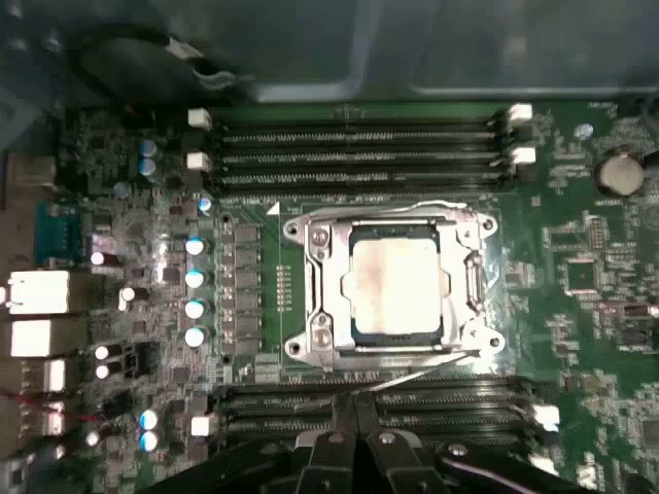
the metal-framed socket at (310,268) range from camera (meters):
0.201
the spot at pixel (457,268) range from camera (meters):
0.201
the spot at pixel (353,95) range from camera (meters):
0.193
the cpu at (396,283) range from camera (meters):
0.198
the spot at pixel (340,220) range from camera (meters):
0.203
